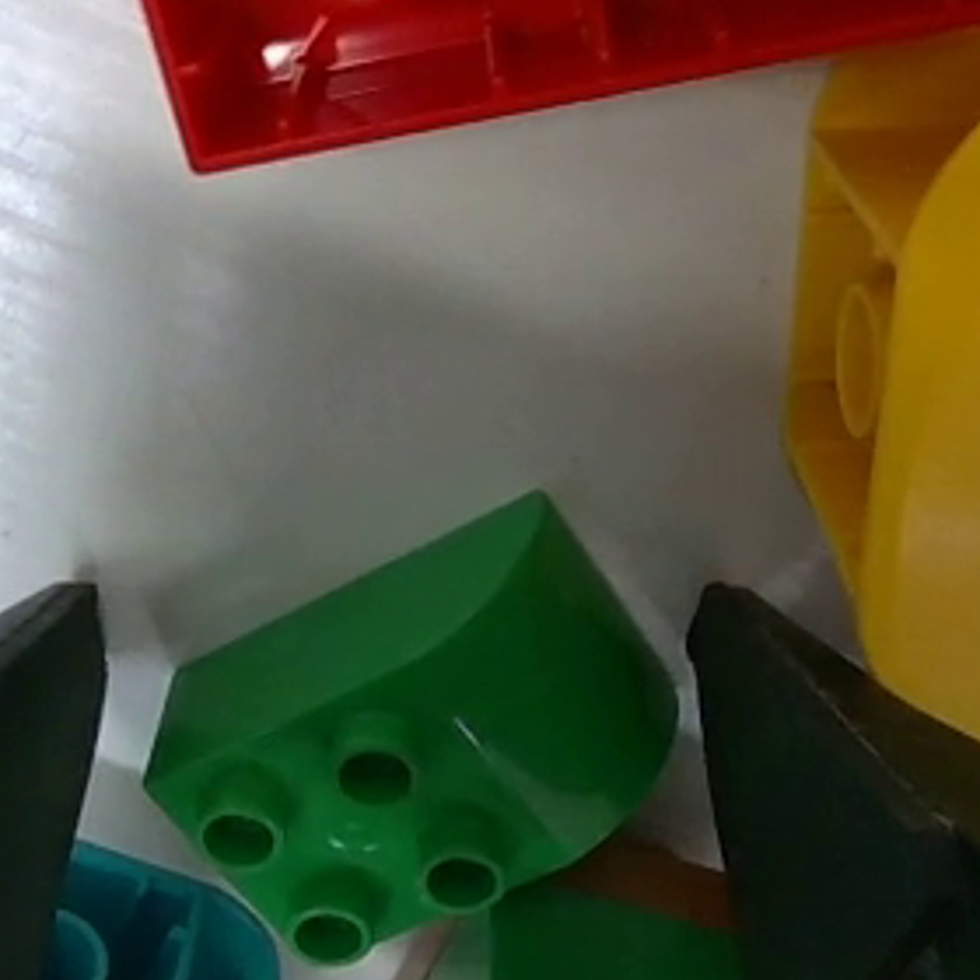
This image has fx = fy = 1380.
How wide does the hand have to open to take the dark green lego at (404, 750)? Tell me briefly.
Around 35 mm across.
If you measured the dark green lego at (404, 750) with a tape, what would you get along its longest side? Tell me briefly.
49 mm, roughly.
